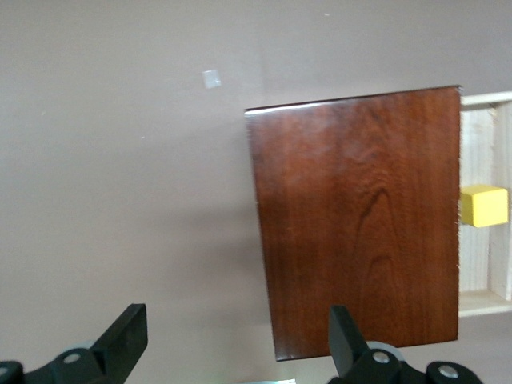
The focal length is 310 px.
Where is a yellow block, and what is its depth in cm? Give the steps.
Location: (484, 203)
Edges: (484, 185), (484, 226)
Span in the image = 226 - 185 = 41 px
True span ≈ 6.1 cm
Distance = focal length × true span / span in the image = 310 × 6.1 / 41 = 46.1 cm
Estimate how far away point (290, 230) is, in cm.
39.1
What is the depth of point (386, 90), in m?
0.559
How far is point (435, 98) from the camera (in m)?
0.362
